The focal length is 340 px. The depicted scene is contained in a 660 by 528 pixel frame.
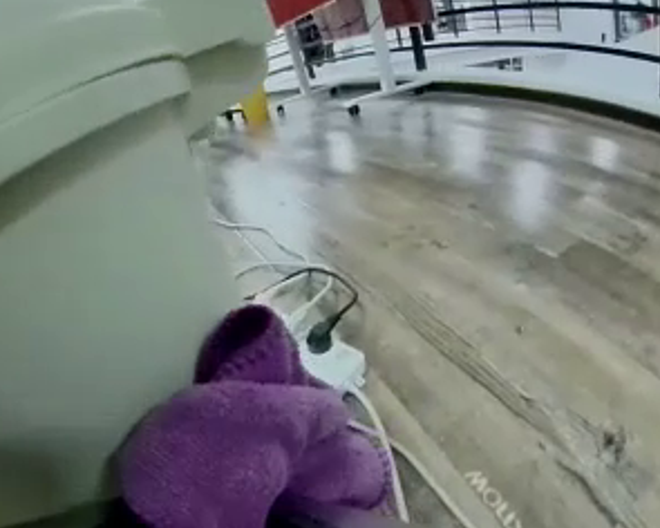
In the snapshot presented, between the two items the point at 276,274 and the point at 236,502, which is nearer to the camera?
the point at 236,502

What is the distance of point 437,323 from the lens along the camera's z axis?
1.625 ft

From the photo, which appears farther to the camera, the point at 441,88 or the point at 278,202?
the point at 441,88

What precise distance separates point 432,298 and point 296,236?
36.6cm

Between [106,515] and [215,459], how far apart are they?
3.3 centimetres

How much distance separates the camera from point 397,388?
41.1 centimetres

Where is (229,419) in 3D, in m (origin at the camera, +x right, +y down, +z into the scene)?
(-0.023, 0.038, 0.074)

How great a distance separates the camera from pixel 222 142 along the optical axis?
6.942 feet

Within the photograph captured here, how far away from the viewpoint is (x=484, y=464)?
12.40 inches

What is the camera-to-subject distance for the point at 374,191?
3.019ft

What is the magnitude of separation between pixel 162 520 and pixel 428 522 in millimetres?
310

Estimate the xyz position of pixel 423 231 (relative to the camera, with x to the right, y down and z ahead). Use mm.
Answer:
(187, -66, 710)

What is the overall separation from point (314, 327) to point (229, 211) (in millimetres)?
703

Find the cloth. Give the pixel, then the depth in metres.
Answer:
(240,468), 0.068 metres

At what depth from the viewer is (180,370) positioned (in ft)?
0.293

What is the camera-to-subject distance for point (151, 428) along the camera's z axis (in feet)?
0.227

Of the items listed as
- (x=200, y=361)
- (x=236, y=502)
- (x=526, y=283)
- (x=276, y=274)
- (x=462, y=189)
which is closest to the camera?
(x=236, y=502)

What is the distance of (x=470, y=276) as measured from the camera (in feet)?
1.870
